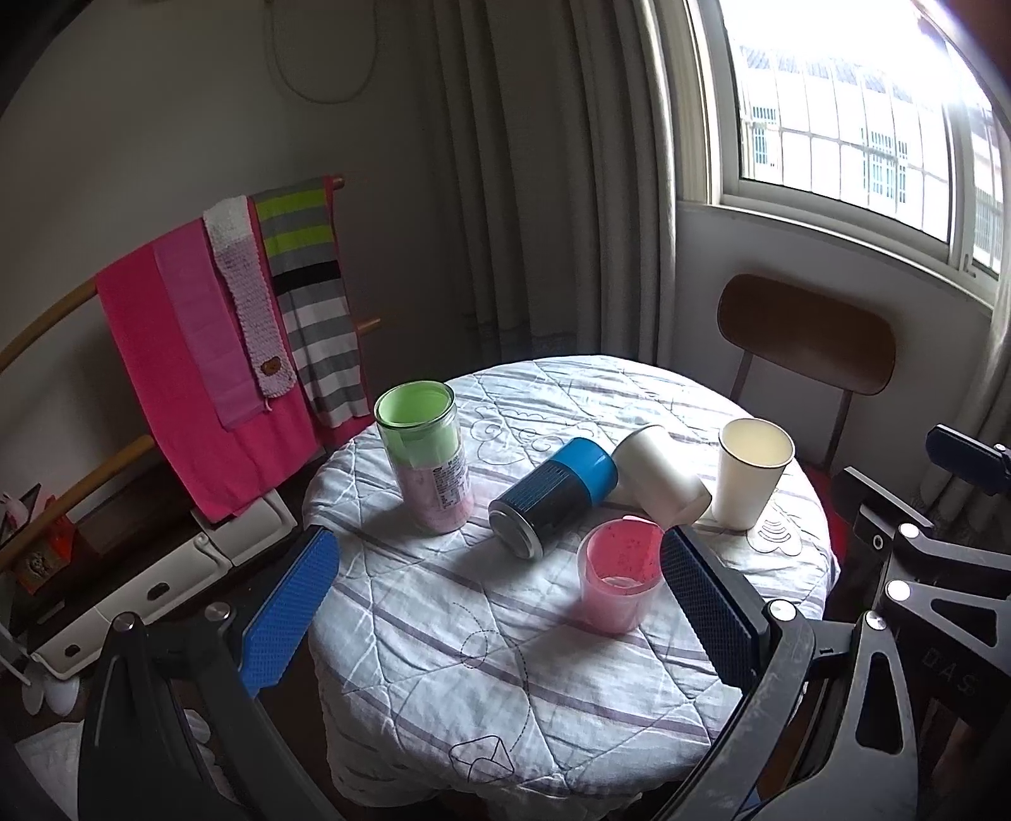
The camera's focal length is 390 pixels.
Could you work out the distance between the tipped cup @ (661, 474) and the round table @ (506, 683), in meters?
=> Straight line: 0.205 m.
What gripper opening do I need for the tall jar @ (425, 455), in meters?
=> I'd put it at 0.061 m.
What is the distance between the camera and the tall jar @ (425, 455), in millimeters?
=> Roughly 295 mm from the viewpoint.
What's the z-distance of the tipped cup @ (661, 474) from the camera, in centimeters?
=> Depth: 30.3 cm.
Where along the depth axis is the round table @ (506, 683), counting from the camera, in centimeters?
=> Roughly 22.6 cm from the viewpoint.
